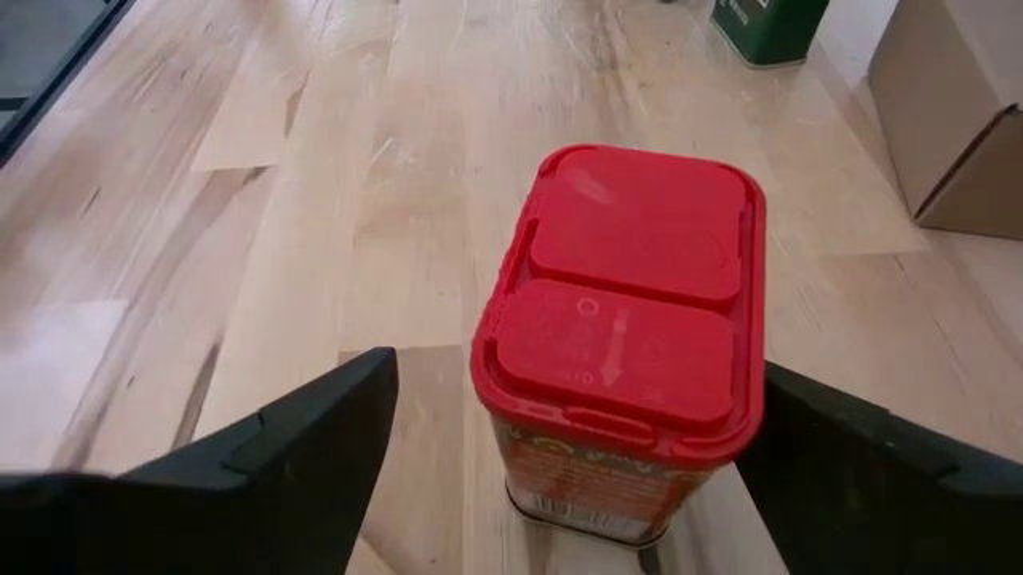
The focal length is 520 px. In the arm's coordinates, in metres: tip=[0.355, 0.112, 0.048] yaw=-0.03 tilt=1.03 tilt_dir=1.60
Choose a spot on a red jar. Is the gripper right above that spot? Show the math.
Red jar: pixel (620, 345)
Where the gripper would land: (562, 378)
Offset right in the image: about 0.009 m
Offset up in the image: about -0.010 m (measured parallel to the ground, though from here the point appears above the landing spot)
Image right, in the arm's axes = (cos(yaw), sin(yaw)) = (cos(-0.03), sin(-0.03)) = (1.000, -0.030)
Image up, in the arm's axes = (-sin(yaw), cos(yaw)) = (0.030, 1.000)
Move = offset right * image right + offset up * image up = 0.009 * (1.000, -0.030) + (-0.010) * (0.030, 1.000) = (0.009, -0.010) m
Goal = tip + move = (0.355, 0.112) + (0.009, -0.010) = (0.364, 0.102) m
Distance to move = sqrt(0.009^2 + (-0.010)^2) = 0.013 m
Lined up (within 0.02 m)? 0.013 < 0.02, so yes
